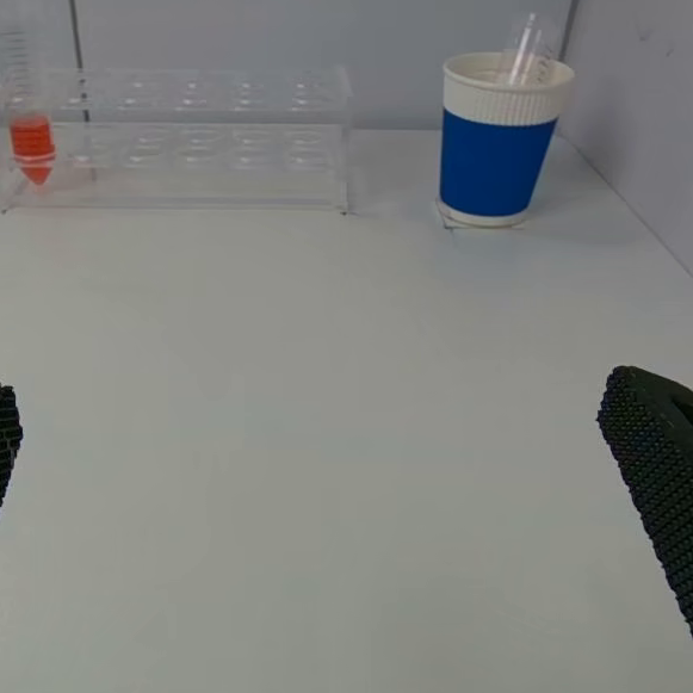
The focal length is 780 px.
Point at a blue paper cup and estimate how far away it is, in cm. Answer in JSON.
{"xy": [501, 118], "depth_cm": 45.2}
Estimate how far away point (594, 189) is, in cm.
56.0
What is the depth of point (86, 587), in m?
0.27
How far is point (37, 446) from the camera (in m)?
0.33
